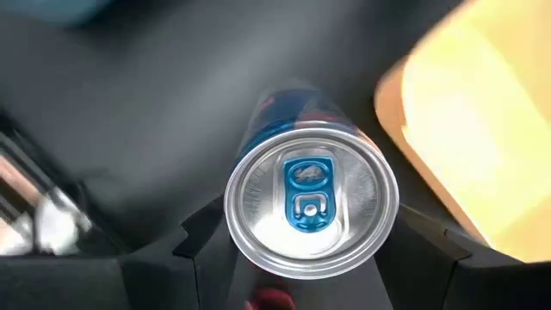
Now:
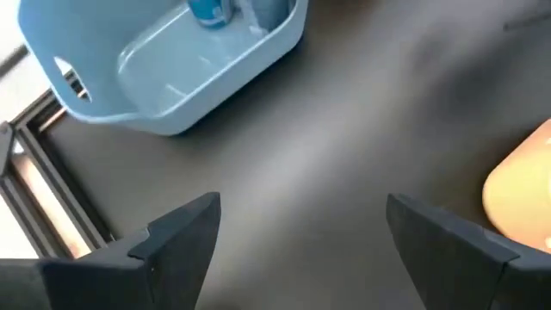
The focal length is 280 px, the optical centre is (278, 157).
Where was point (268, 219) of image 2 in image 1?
[187, 114]
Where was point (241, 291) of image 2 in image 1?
[165, 179]
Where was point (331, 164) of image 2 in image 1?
[247, 61]
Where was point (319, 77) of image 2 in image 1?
out of view
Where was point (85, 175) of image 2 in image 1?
out of view
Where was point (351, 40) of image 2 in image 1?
out of view
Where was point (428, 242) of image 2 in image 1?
on the gripper
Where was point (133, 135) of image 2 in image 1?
[25, 19]
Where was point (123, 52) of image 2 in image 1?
out of view
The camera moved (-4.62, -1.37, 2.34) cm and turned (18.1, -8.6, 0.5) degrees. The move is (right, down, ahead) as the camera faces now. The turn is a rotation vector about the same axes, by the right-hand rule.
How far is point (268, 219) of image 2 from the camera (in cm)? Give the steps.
In image 1: (187, 114)
Lens distortion: small
Corrected for the turn = (187, 114) rotated by (-18.1, 8.6, -0.5) degrees = (232, 204)
Parallax in x = 232 − 268 = -36 px
Pixels from centre = 232 − 278 = -46 px
Depth = (focal length × move right − pixels from centre × move ahead) / parallax = (280 × (-4.62) − (-46) × 2.34) / (-36) = (-1293.6 − (-107.64)) / (-36) = -1185.96 / (-36) = 32.9 cm
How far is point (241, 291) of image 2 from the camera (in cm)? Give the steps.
In image 1: (165, 179)
Lens distortion: small
Corrected for the turn = (165, 179) rotated by (-18.1, 8.6, -0.5) degrees = (206, 271)
Parallax in x = 206 − 241 = -35 px
Pixels from centre = 206 − 278 = -72 px
Depth = (focal length × move right − pixels from centre × move ahead) / parallax = (280 × (-4.62) − (-72) × 2.34) / (-35) = (-1293.6 − (-168.48)) / (-35) = -1125.12 / (-35) = 32.1 cm
